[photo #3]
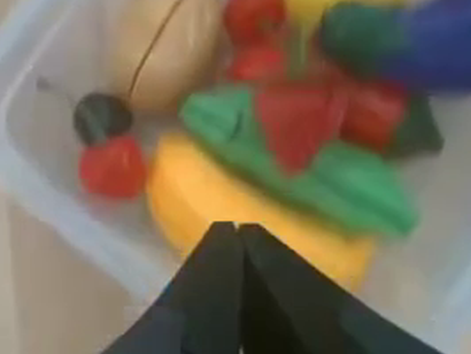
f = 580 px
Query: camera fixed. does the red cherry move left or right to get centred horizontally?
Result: right
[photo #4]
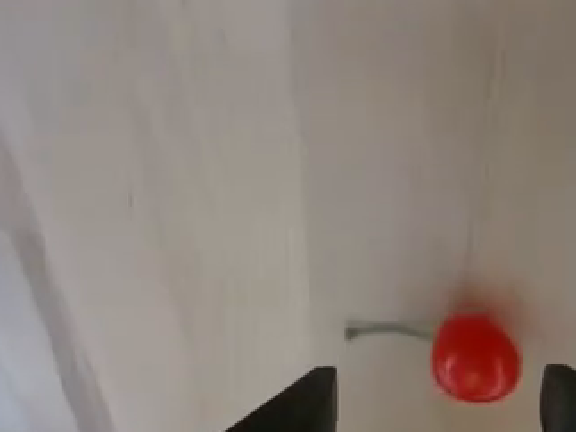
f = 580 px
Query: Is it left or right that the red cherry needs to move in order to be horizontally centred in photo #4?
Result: left
